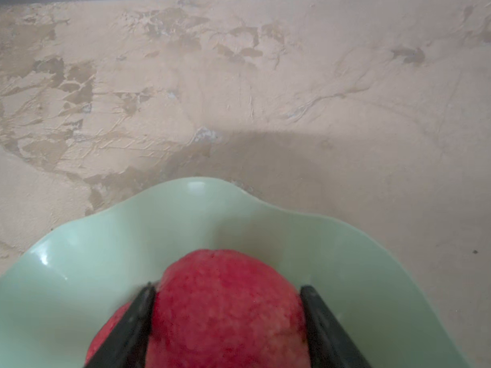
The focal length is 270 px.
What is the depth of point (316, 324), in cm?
7.8
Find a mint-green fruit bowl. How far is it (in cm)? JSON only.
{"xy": [16, 350], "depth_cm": 12.4}
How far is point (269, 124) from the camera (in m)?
0.202
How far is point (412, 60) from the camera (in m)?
0.203
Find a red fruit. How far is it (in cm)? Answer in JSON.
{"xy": [227, 341], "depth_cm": 7.2}
